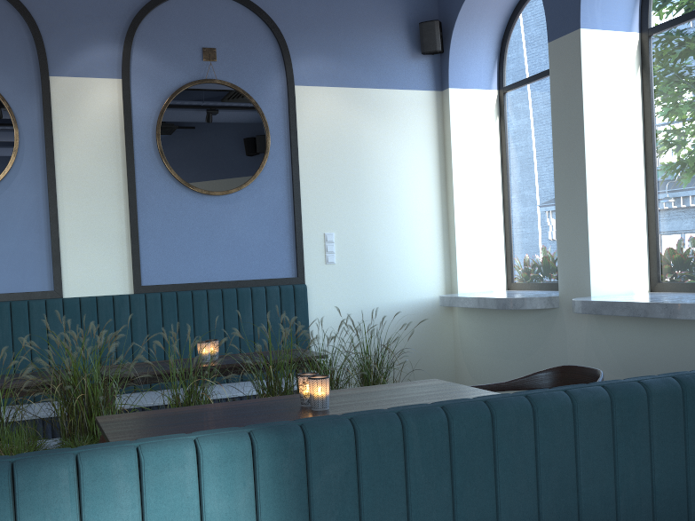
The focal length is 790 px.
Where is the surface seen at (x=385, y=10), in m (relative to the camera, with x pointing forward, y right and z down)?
(6.43, 0.30, -2.01)

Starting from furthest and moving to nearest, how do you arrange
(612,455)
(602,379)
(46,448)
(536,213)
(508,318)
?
1. (536,213)
2. (508,318)
3. (46,448)
4. (602,379)
5. (612,455)

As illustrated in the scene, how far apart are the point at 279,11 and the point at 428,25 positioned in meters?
1.22

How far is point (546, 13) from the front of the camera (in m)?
5.33

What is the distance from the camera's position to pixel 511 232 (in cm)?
663

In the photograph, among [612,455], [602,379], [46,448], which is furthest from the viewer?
[46,448]

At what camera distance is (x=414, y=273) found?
21.2 ft

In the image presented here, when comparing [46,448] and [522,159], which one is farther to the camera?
[522,159]

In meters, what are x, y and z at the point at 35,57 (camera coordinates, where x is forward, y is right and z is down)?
(5.38, -2.13, -1.39)

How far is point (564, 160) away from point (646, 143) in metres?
0.53

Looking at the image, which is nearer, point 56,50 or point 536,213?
point 56,50

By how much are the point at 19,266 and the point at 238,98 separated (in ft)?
6.51

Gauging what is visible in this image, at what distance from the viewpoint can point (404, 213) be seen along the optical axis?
6.45 meters

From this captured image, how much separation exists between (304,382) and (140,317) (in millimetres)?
2944

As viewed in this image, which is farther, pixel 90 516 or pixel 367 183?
pixel 367 183

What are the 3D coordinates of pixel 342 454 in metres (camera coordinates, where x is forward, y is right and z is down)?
(1.59, -0.01, 0.40)

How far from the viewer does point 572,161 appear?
5.14 meters

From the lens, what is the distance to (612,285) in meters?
5.08

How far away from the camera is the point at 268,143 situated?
5.98m

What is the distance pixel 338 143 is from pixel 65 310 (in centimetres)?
243

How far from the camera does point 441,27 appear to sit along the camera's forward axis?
6518 mm

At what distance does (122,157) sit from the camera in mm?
5585

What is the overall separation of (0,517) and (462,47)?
5.82 meters
